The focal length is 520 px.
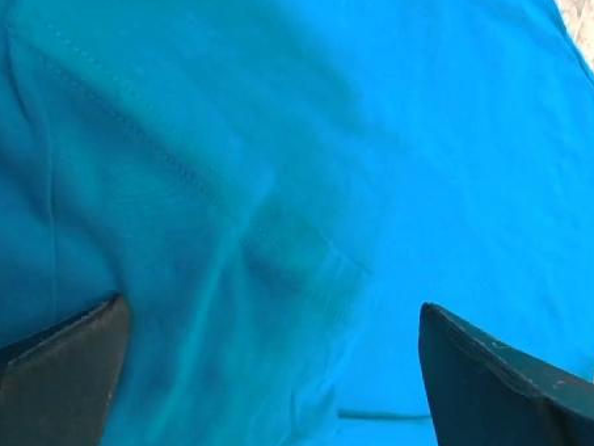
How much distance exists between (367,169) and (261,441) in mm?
117

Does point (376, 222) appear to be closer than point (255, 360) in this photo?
No

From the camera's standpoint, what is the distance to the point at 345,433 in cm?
23.8

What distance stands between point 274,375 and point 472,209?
0.455 feet

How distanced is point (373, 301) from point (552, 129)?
16.6cm

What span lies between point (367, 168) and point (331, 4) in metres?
0.063

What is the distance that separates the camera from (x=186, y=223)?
0.520 ft

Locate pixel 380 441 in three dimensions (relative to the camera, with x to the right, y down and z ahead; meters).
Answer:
(0.043, 0.113, 0.259)

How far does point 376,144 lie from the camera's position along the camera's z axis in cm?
20.9

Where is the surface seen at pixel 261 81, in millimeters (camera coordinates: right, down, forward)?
(-11, -45, 167)

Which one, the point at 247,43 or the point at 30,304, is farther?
the point at 247,43

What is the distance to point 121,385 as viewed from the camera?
153 mm

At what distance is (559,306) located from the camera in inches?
14.92

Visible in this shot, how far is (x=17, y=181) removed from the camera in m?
0.124

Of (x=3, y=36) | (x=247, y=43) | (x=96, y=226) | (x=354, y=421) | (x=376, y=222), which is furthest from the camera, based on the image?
(x=354, y=421)

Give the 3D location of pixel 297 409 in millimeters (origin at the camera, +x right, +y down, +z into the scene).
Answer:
(0, 78, 211)

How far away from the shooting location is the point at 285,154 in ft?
0.588

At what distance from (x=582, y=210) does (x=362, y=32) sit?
258 mm

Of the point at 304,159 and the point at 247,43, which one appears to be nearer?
the point at 247,43

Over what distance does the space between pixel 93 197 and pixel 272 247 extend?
0.219 feet

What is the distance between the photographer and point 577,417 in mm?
67

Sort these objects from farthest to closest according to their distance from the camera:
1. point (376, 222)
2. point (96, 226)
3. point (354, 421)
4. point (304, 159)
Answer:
point (354, 421) → point (376, 222) → point (304, 159) → point (96, 226)

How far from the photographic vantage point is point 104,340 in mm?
132
